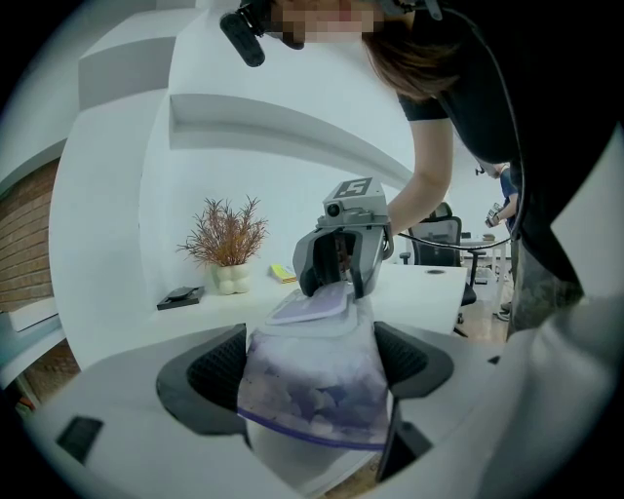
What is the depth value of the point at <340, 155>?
84.2 centimetres
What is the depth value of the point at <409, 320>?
17.4 centimetres
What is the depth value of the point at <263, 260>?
61.1 centimetres
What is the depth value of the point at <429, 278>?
33.8 centimetres
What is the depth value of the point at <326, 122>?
59.1 centimetres
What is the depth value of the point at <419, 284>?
30.7 centimetres
